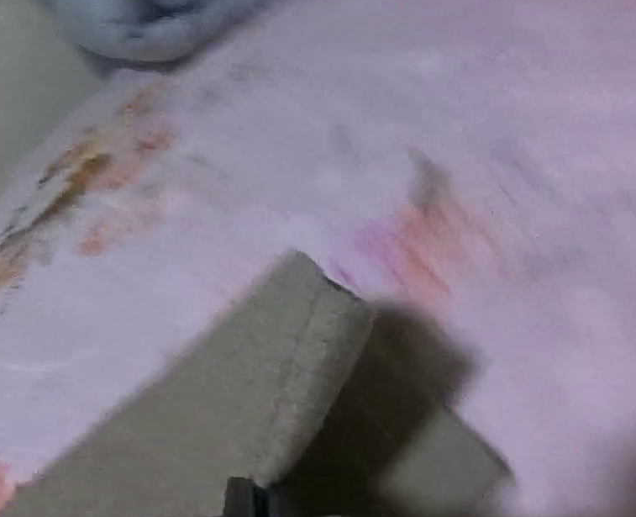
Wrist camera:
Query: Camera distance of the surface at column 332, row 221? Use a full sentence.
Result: The surface at column 332, row 221 sits 13.1 in from the camera.
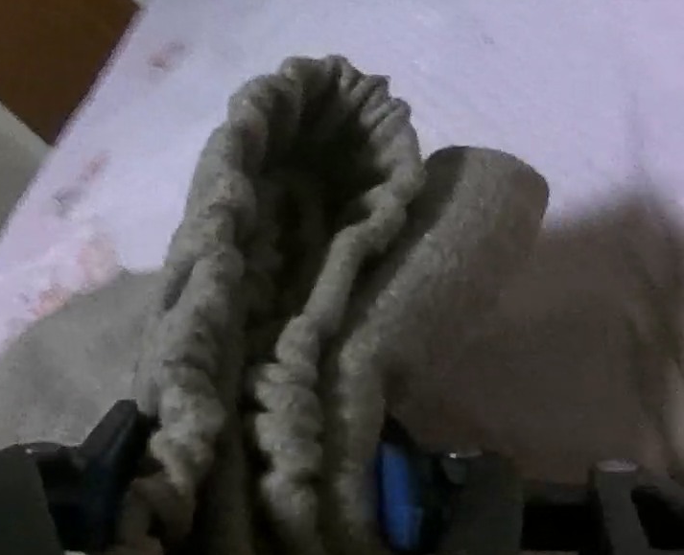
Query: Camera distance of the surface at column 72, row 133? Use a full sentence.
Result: The surface at column 72, row 133 sits 43.1 in from the camera.
